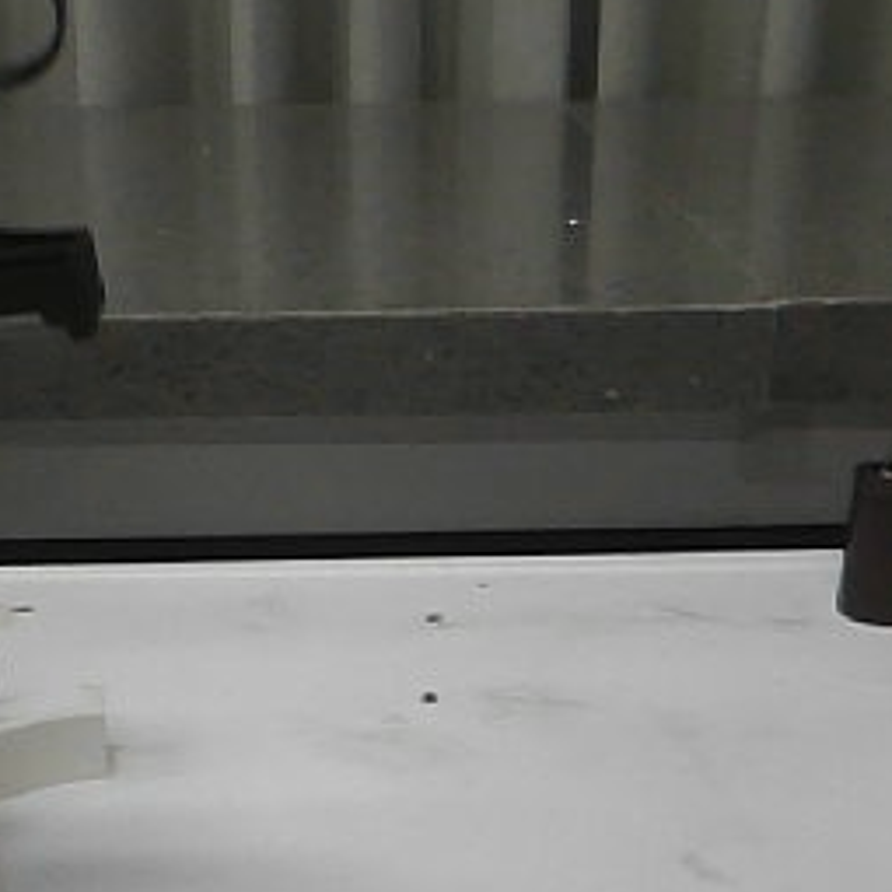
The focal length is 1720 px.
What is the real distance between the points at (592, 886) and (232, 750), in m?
0.13
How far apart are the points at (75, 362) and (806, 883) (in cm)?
32.5
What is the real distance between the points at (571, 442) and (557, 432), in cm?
0.7
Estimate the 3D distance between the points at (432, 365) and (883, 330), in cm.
16.3
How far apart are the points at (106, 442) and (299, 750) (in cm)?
18.7
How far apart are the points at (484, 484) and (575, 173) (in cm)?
67.9
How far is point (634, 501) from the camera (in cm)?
66.0
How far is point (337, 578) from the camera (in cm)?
64.8
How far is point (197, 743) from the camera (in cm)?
52.6
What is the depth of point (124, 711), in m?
0.55
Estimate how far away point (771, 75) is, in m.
1.20
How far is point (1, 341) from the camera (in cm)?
61.8
